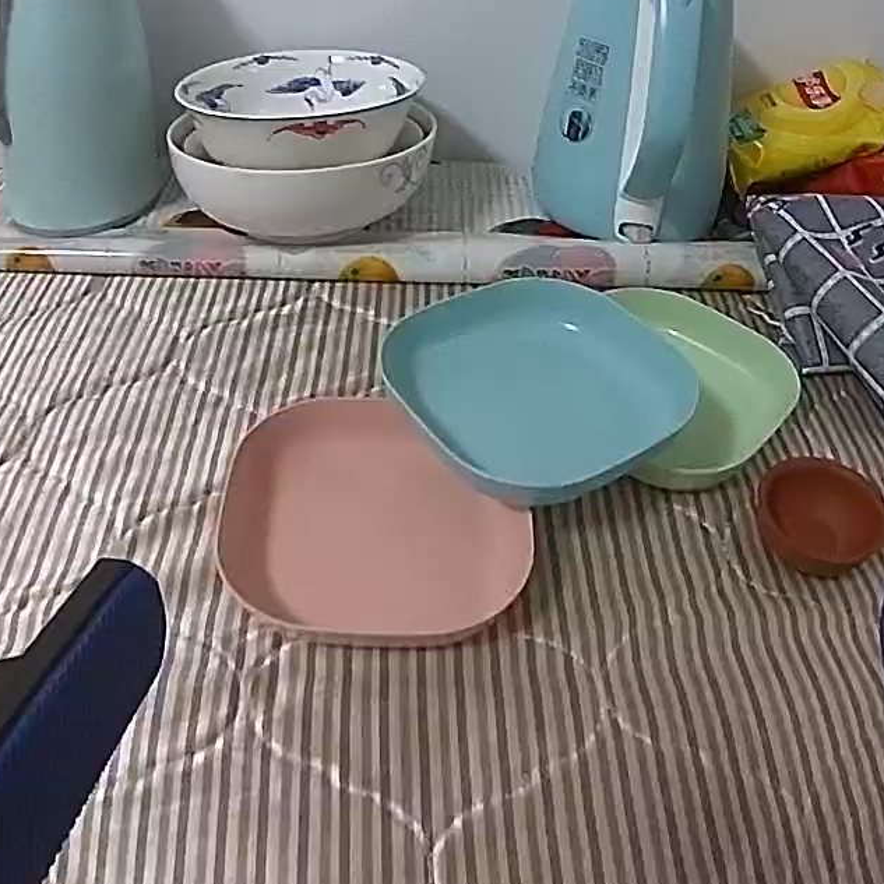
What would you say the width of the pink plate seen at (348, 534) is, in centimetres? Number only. 14.6
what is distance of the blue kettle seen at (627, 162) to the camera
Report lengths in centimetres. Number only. 57.8
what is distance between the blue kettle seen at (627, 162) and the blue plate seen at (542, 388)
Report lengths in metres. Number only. 0.205
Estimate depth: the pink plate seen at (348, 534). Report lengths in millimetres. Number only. 398
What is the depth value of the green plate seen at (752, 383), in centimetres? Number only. 50.8
